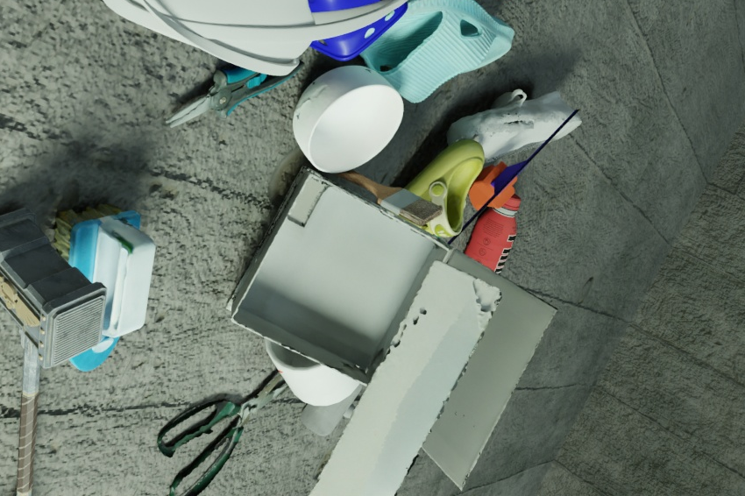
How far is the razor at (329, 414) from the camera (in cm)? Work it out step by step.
Edge pixels: (302, 411), (363, 388)
Actual span parallel to the image plane ≈ 8.6 cm
Span in pixels = √((363 − 302)² + (411 − 388)²) = 65 px
Focal length ≈ 800 px
Distance = focal length × actual span / span in pixels = 800 × 8.6 / 65 = 105.8 cm
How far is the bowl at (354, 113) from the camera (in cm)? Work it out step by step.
Edge pixels: (291, 117), (403, 117)
Actual span parallel to the image plane ≈ 10.4 cm
Span in pixels = 403 − 291 = 112 px
Distance = focal length × actual span / span in pixels = 800 × 10.4 / 112 = 74.3 cm
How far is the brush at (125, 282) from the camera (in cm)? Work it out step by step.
Edge pixels: (88, 219), (94, 369)
Actual span parallel to the image plane ≈ 11.4 cm
Span in pixels = √((94 − 88)² + (369 − 219)²) = 150 px
Distance = focal length × actual span / span in pixels = 800 × 11.4 / 150 = 60.8 cm
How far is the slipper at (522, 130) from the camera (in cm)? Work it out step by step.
Edge pixels: (449, 145), (568, 103)
Actual span parallel to the image plane ≈ 16.5 cm
Span in pixels = √((568 − 449)² + (145 − 103)²) = 126 px
Distance = focal length × actual span / span in pixels = 800 × 16.5 / 126 = 104.8 cm
